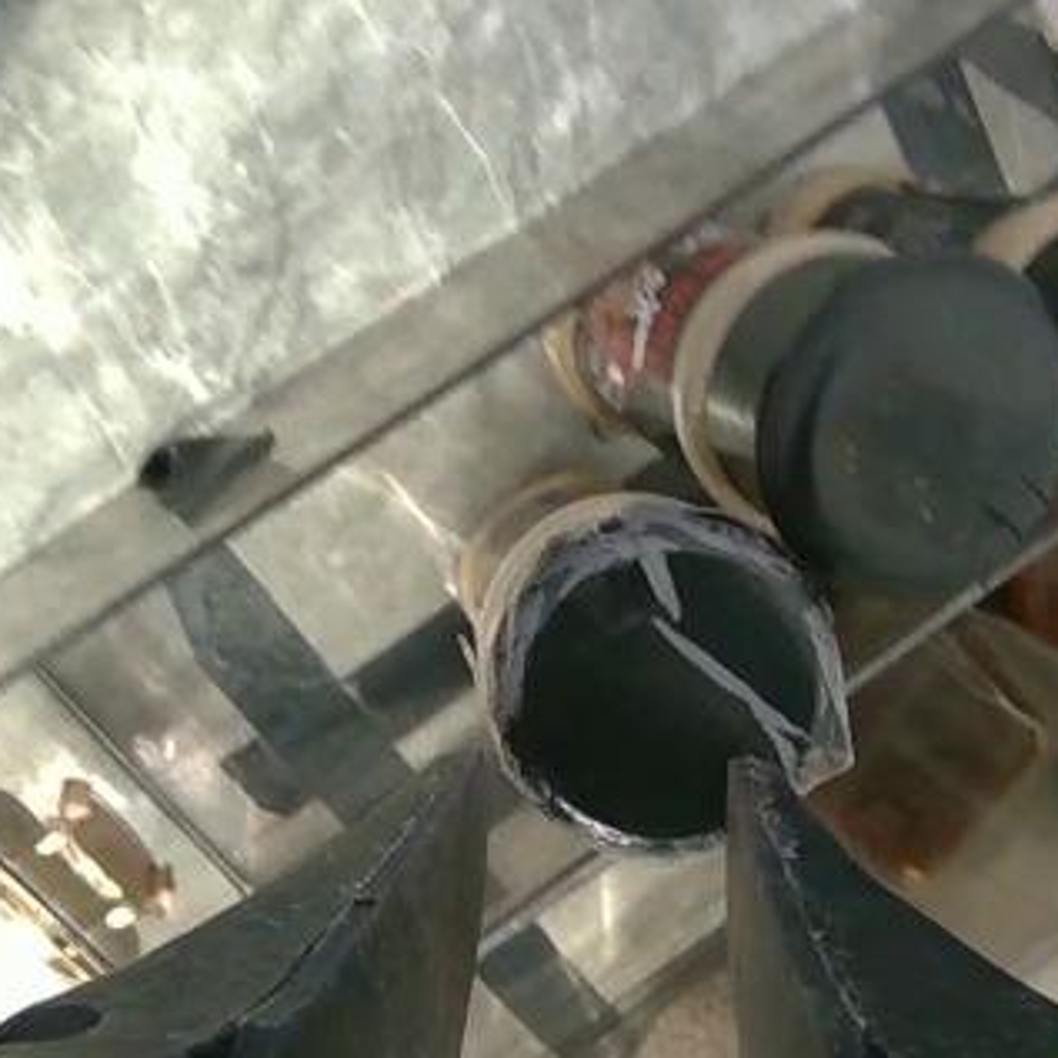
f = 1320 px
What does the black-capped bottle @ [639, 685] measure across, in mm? I'd put it at 42 mm.
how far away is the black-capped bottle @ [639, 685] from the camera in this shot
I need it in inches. Approximately 6 in.
